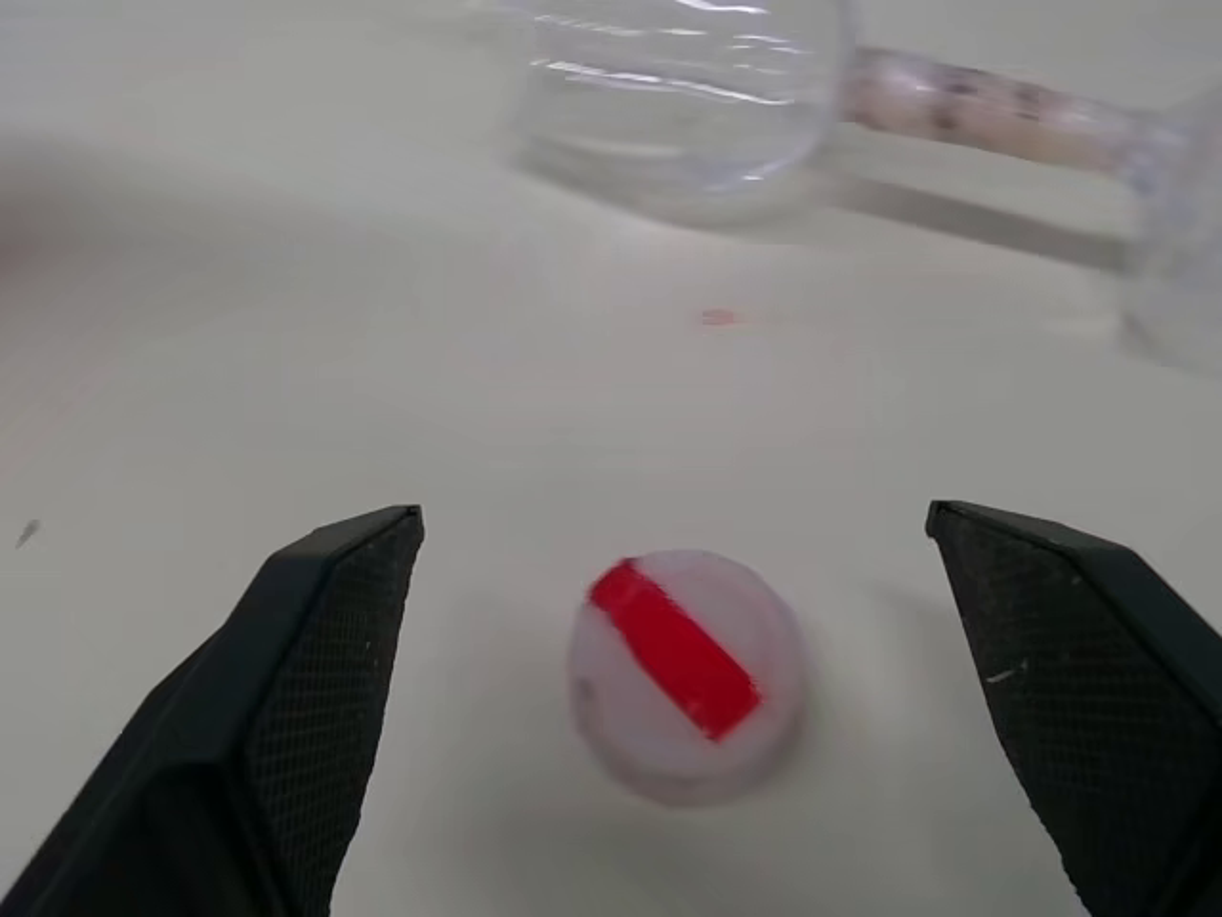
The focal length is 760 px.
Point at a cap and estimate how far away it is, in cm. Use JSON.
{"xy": [682, 667], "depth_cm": 11.5}
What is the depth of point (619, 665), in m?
0.115
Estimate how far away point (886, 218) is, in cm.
20.1
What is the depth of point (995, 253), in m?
0.191
